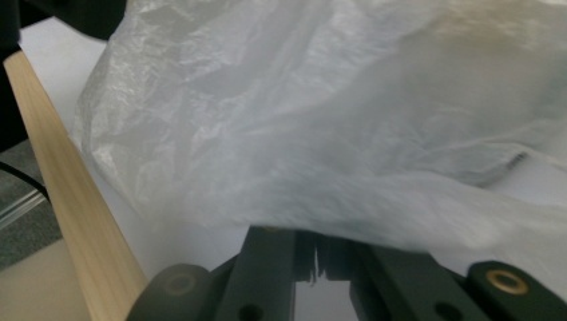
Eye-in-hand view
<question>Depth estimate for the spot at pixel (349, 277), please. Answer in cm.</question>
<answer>The spot at pixel (349, 277) sits about 7.8 cm away.</answer>
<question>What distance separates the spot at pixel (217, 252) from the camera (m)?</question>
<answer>Maybe 0.149 m.</answer>
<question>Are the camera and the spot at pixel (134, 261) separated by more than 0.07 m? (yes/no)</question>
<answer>Yes</answer>
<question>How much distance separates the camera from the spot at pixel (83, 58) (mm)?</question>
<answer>Around 333 mm.</answer>
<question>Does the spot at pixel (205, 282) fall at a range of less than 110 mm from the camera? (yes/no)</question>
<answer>Yes</answer>
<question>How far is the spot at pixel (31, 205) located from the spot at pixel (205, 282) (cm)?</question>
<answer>About 148.7 cm.</answer>
